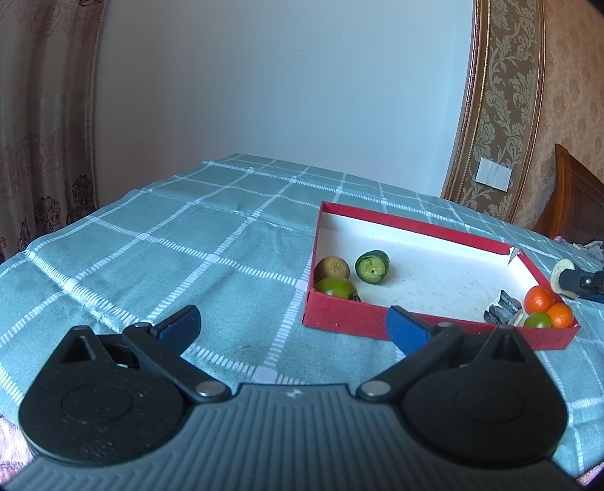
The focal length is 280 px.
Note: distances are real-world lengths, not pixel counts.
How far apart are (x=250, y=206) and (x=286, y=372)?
0.875 feet

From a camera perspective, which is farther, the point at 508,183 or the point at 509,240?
the point at 508,183

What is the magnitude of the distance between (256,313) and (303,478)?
0.572ft

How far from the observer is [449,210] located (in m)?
0.565

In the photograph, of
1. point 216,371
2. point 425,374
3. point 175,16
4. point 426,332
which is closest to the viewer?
point 425,374

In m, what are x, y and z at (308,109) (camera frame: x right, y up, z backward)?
(0.044, 0.392, -0.784)

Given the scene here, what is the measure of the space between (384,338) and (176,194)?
34.1cm

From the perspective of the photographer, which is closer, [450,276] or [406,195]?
[450,276]

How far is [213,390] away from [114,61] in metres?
1.039

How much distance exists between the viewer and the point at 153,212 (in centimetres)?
32.8

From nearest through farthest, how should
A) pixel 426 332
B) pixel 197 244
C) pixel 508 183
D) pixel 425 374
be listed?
pixel 425 374
pixel 426 332
pixel 197 244
pixel 508 183

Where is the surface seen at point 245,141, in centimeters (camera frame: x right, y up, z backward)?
(-14.8, 30.1, -82.4)

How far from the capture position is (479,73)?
639mm

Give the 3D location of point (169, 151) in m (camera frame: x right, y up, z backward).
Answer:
(-0.402, 0.287, -0.821)

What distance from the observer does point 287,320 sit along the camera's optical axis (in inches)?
8.12

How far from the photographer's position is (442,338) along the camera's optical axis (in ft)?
0.268

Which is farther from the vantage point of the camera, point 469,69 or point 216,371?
point 469,69

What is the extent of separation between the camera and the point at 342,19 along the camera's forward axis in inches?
25.78

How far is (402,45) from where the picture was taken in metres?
0.678

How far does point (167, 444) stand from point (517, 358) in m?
0.102

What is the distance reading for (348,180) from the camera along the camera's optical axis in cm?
62.3

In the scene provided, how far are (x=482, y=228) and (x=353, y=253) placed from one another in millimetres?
395

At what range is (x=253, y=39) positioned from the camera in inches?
26.93
